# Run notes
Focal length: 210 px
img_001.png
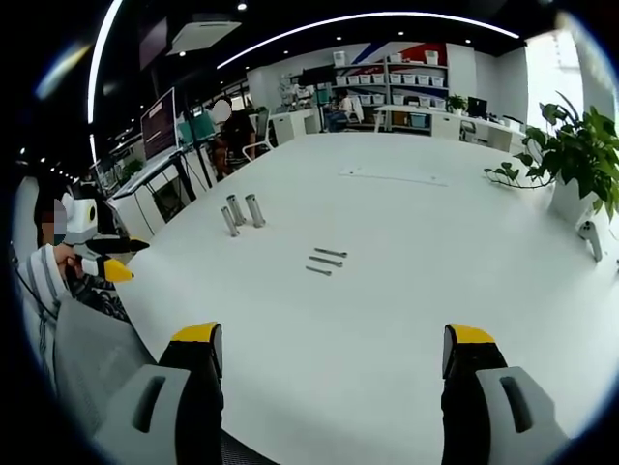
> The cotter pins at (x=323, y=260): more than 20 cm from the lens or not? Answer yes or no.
yes
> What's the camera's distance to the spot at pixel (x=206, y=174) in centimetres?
about 172.2 cm
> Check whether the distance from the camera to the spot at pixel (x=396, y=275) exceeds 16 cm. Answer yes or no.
yes
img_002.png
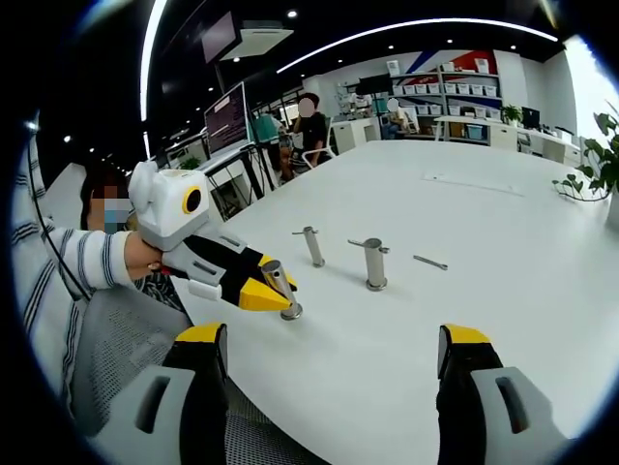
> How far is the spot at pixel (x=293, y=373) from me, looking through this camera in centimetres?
about 17.0 cm
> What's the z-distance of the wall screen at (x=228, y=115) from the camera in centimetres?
about 63.0 cm
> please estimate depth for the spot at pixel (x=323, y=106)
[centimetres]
about 511.7 cm
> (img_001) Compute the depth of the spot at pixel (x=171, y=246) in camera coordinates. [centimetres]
about 39.2 cm
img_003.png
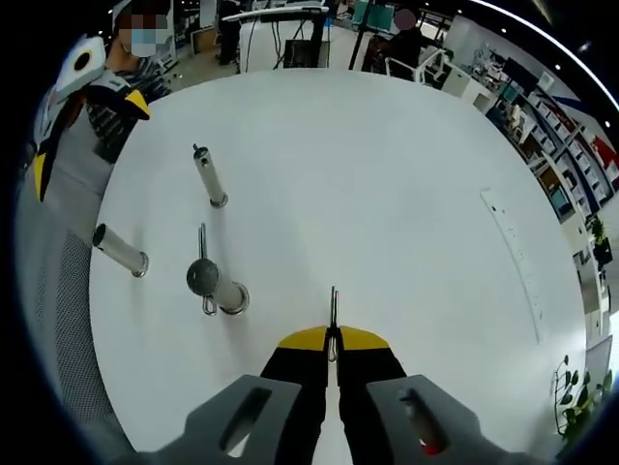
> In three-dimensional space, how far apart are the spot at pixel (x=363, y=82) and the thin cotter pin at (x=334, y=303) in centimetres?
about 47.7 cm
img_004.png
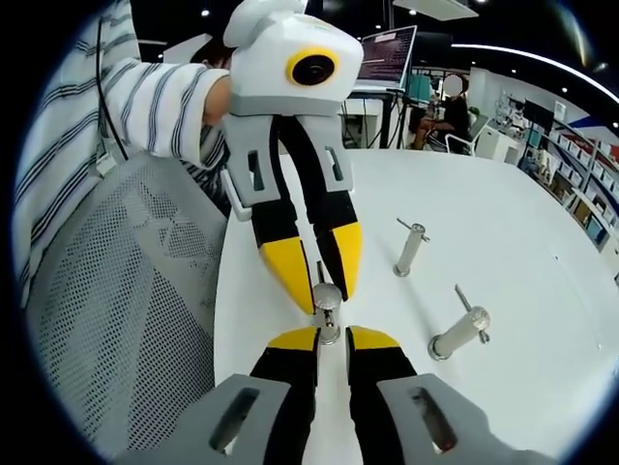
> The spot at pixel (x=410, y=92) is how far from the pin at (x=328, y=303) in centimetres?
about 190.1 cm
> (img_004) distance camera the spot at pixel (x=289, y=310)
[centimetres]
about 18.1 cm
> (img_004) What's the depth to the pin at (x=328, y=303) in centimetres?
about 11.5 cm
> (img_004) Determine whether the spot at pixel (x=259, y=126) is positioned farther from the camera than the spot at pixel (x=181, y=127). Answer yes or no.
no
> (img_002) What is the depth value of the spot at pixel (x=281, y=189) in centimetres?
about 66.4 cm
